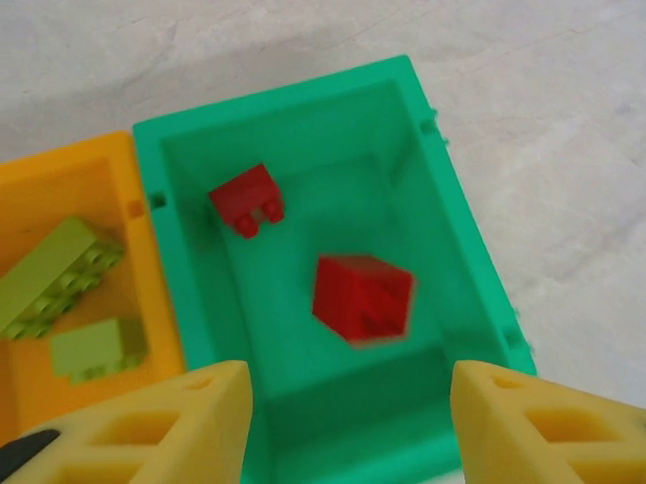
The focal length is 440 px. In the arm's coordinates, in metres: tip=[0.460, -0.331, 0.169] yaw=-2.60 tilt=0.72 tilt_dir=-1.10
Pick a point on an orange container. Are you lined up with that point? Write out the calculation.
Orange container: pixel (86, 179)
Spot straight below the gripper: (334, 356)
Gap right in the image ≈ -0.108 m
Gap up in the image ≈ 0.075 m
Image right, in the arm's axes = (cos(yaw), sin(yaw)) = (cos(-2.60), sin(-2.60)) = (-0.857, -0.516)
Image up, in the arm's axes = (-sin(yaw), cos(yaw)) = (0.516, -0.857)
Move = gap right · image right + gap up · image up = -0.108 · (-0.857, -0.516) + 0.075 · (0.516, -0.857) = (0.131, -0.009) m
Goal = tip + move = (0.460, -0.331) + (0.131, -0.009) = (0.591, -0.340) m
Distance to move = √(0.131² + (-0.009)²) = 0.131 m
Lined up (within 0.02 m)? 0.131 ≥ 0.02, so no
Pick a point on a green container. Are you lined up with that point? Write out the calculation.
Green container: pixel (348, 141)
Spot straight below the gripper: (334, 356)
Gap right in the image ≈ 0.006 m
Gap up in the image ≈ 0.109 m
Image right, in the arm's axes = (cos(yaw), sin(yaw)) = (cos(-2.60), sin(-2.60)) = (-0.857, -0.516)
Image up, in the arm's axes = (-sin(yaw), cos(yaw)) = (0.516, -0.857)
Move = gap right · image right + gap up · image up = 0.006 · (-0.857, -0.516) + 0.109 · (0.516, -0.857) = (0.051, -0.097) m
Goal = tip + move = (0.460, -0.331) + (0.051, -0.097) = (0.511, -0.428) m
Distance to move = √(0.051² + (-0.097)²) = 0.110 m
Lined up (within 0.02 m)? 0.110 ≥ 0.02, so no
